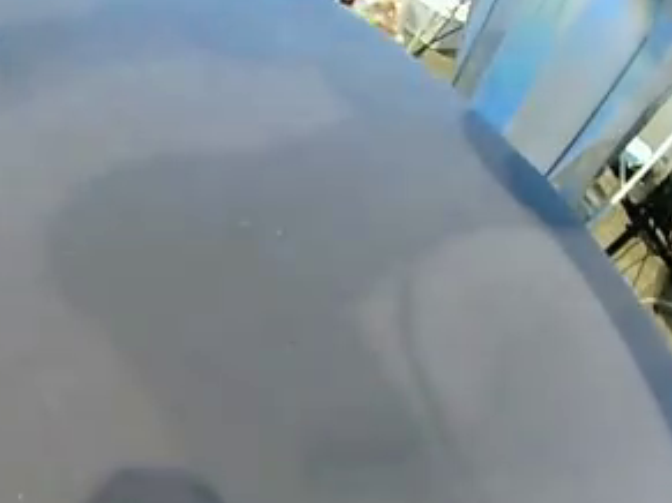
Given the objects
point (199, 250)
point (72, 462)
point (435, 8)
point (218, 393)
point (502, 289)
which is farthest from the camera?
point (435, 8)

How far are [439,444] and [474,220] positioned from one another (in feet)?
0.579

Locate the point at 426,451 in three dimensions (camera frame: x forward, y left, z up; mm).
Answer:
(241, -51, -102)

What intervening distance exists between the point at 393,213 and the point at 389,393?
13.0 centimetres

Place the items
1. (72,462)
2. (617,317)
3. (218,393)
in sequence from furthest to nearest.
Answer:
1. (617,317)
2. (218,393)
3. (72,462)

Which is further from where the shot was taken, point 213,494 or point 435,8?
point 435,8

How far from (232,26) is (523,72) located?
46.6 cm

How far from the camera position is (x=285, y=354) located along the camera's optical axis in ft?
0.814

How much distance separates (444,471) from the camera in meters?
0.237

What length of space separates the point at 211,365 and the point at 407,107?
0.980 ft

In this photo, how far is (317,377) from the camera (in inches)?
9.70

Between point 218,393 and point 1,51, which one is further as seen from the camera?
point 1,51

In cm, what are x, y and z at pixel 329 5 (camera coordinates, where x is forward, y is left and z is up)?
(52.4, -0.8, 29.0)

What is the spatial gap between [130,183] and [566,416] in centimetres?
31.8

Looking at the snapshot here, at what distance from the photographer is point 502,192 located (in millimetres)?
395

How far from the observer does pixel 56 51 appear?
359 millimetres

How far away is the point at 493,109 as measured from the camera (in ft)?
2.490

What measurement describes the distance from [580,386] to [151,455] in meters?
0.282

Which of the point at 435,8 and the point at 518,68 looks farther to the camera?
the point at 435,8

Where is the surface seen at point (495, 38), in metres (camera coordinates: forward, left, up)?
(0.727, -0.276, 0.358)

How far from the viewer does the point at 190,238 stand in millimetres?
274

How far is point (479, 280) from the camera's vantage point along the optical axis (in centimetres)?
32.6

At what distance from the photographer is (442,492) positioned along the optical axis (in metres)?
0.230
